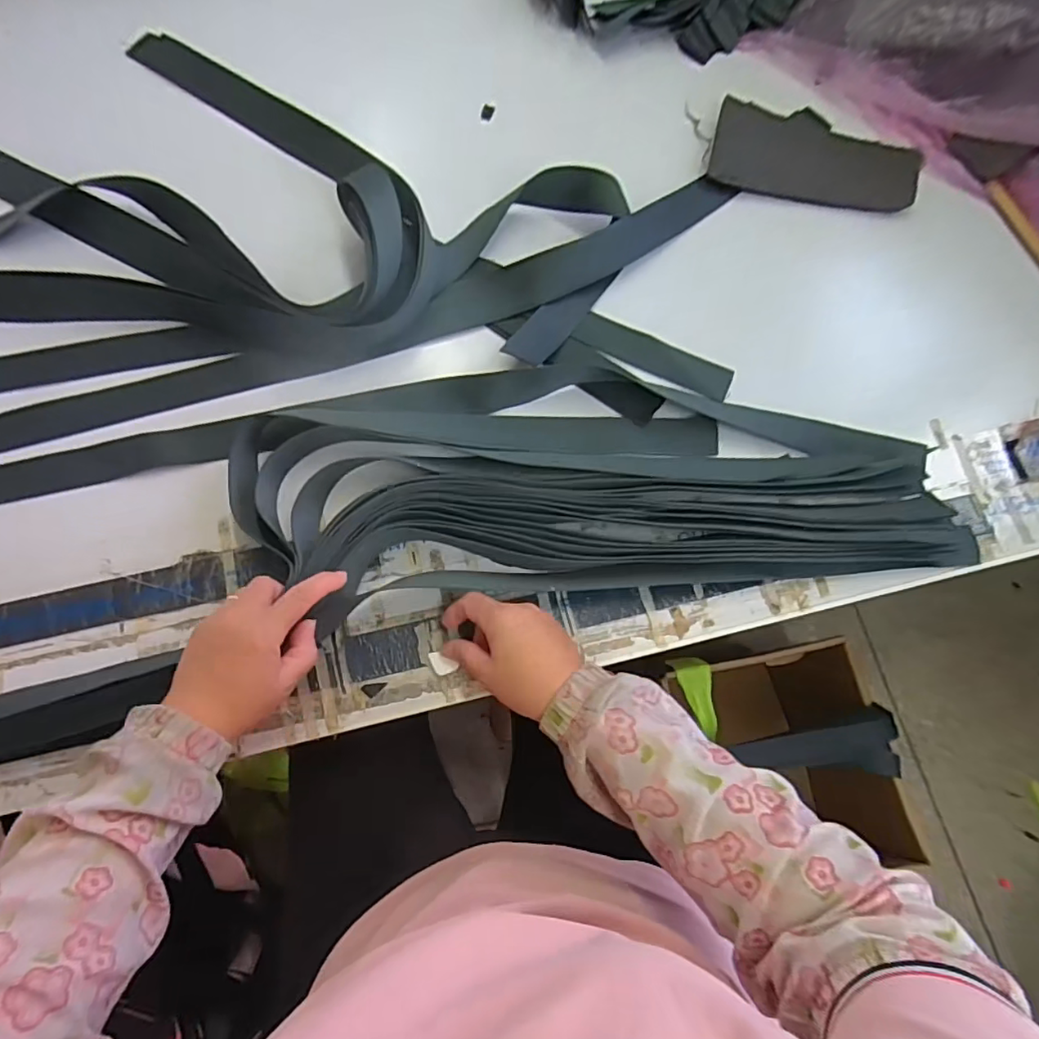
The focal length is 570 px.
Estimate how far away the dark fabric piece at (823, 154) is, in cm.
59.6
